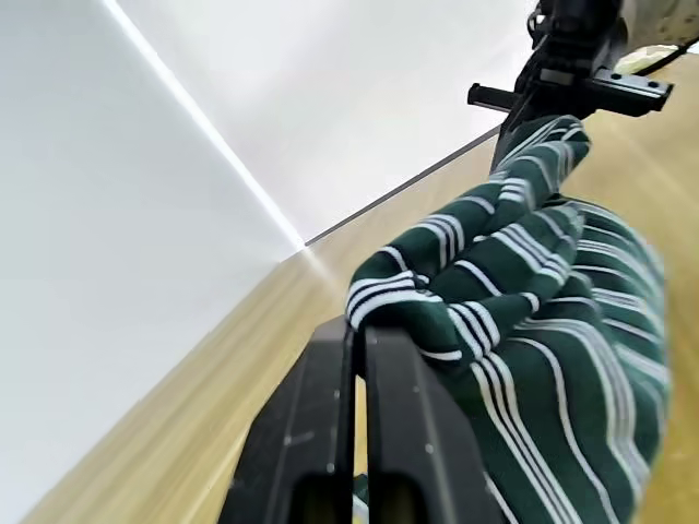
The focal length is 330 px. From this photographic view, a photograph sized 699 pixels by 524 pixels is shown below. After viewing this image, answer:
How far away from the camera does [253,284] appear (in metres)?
0.893

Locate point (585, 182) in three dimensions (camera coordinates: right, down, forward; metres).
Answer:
(0.250, -0.109, 0.356)

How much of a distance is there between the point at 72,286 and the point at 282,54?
64.5cm

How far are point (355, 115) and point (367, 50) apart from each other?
0.128 metres

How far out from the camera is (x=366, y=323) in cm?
8.8

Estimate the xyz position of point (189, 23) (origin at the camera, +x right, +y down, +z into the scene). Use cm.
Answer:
(-37.3, -59.2, 74.6)

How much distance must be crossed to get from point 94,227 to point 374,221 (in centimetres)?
55.7

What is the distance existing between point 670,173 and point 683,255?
0.122 m

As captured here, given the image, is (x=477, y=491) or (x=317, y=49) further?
(x=317, y=49)

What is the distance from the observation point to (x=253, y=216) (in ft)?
3.062

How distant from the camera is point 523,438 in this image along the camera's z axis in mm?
96

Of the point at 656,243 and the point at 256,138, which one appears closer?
the point at 656,243

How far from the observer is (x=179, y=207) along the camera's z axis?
781 millimetres

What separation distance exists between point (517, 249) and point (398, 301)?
54mm

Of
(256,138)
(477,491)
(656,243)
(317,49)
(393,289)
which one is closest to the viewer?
(477,491)

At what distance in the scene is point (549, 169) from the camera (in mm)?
137

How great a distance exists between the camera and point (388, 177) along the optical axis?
33.87 inches

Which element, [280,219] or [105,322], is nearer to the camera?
[105,322]

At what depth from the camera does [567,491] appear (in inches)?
3.79

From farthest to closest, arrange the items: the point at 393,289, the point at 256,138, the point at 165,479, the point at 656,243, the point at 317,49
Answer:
the point at 256,138 > the point at 317,49 > the point at 165,479 > the point at 656,243 > the point at 393,289

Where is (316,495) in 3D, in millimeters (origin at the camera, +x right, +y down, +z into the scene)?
(-6, 33, 52)

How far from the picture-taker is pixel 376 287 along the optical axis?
3.69 inches

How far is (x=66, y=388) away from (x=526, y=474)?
73.4 centimetres
